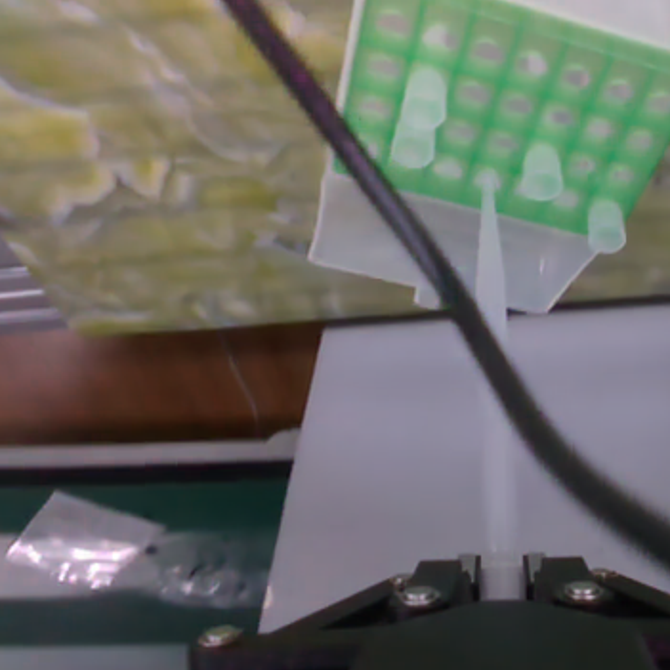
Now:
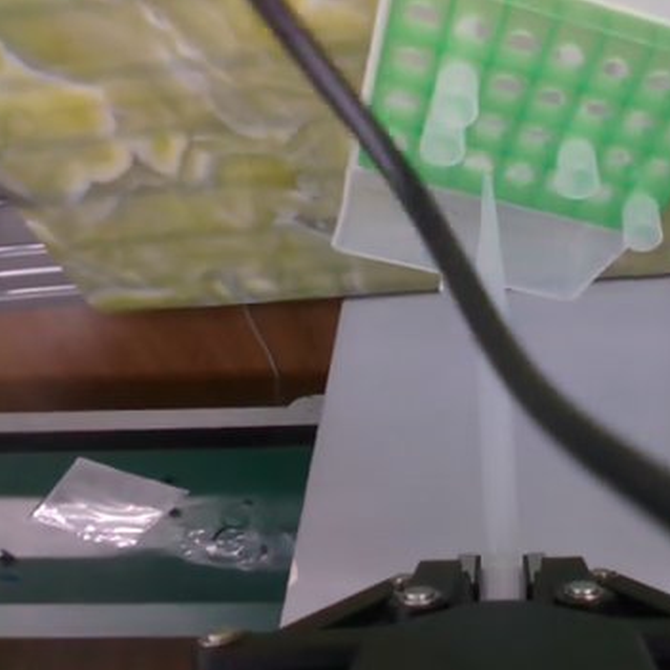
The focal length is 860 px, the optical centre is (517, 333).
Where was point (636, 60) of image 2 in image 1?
[596, 68]
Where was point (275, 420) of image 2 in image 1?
[253, 455]
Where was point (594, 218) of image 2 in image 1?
[561, 223]
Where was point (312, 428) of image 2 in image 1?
[289, 461]
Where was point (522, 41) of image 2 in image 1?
[487, 49]
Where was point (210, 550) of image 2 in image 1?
[187, 588]
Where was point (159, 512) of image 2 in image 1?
[135, 549]
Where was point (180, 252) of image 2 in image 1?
[160, 275]
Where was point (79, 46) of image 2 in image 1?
[66, 69]
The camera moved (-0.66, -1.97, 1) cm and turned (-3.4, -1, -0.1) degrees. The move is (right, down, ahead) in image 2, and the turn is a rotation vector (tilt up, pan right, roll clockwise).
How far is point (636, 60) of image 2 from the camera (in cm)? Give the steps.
Same point in image 1: (596, 68)
Lens distortion: small
Without the rotation = (596, 68) rotated by (3.4, 1, 0.1) degrees = (613, 11)
Parallax in y = 11 - 60 = -49 px
Pixels from centre = 11 - 333 = -322 px
Depth = (focal length * move down - pixels from centre * move ahead) / parallax = (860 * (-1.97) - (-322) * 1) / (-49) = (-1694.2 - (-322)) / (-49) = -1372.2 / (-49) = 28.0 cm
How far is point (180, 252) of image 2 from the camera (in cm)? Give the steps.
Same point in image 1: (160, 275)
Lens distortion: small
Without the rotation = (160, 275) rotated by (3.4, 1, 0.1) degrees = (176, 223)
Parallax in y = 223 - 252 = -29 px
Pixels from centre = 223 - 333 = -110 px
Depth = (focal length * move down - pixels from centre * move ahead) / parallax = (860 * (-1.97) - (-110) * 1) / (-29) = (-1694.2 - (-110)) / (-29) = -1584.2 / (-29) = 54.6 cm
